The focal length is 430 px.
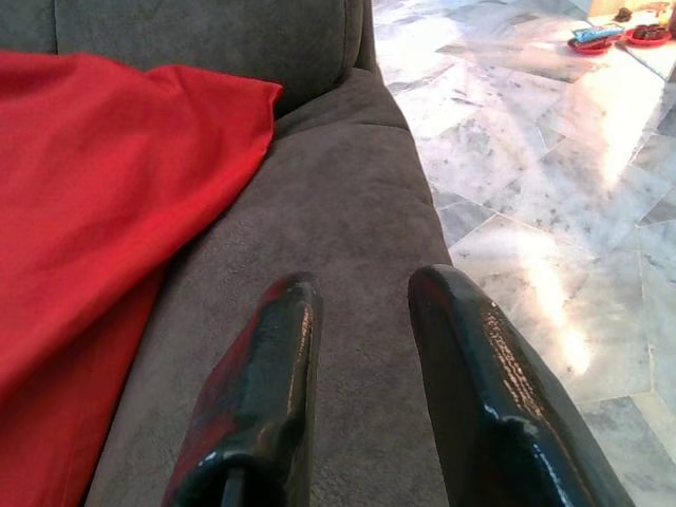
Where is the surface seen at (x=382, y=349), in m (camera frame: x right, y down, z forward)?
(0.025, 0.054, 0.231)

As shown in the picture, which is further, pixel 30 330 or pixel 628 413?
pixel 628 413

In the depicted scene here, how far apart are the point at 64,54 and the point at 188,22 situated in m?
0.134

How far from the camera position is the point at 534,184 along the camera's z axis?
118.9 cm

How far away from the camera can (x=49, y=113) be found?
0.386m

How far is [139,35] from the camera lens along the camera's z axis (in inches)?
16.14

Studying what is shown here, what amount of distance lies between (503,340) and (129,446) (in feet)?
0.798

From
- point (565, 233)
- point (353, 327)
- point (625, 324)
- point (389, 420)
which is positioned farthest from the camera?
point (565, 233)

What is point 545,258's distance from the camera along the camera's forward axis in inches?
39.36

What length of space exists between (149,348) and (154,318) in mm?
24

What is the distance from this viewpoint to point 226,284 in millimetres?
291

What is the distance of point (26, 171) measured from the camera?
1.167ft

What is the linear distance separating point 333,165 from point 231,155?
10.0 centimetres

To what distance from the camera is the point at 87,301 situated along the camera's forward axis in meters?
0.268

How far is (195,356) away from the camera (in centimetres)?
25.8

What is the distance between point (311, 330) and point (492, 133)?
4.800ft

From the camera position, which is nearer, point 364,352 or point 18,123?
point 364,352

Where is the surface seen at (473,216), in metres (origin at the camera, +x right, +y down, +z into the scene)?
(0.362, -0.086, 1.129)

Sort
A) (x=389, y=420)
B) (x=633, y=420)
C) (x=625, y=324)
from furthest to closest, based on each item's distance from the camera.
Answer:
1. (x=625, y=324)
2. (x=633, y=420)
3. (x=389, y=420)

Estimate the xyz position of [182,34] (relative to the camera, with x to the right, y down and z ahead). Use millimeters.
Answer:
(-148, -205, 408)

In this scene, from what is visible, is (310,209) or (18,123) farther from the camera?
(18,123)

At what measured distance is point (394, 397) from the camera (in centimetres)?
21.2
